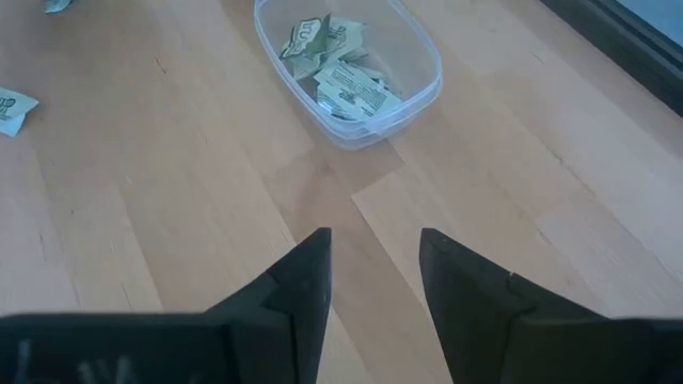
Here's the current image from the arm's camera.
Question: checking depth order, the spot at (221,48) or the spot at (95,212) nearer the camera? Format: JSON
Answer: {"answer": "spot at (95,212)"}

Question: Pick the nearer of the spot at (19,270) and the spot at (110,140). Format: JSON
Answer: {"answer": "spot at (19,270)"}

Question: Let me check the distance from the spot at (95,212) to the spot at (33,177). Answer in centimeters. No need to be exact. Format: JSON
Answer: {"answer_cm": 6}

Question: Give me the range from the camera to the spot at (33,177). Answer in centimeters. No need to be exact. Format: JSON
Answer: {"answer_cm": 26}

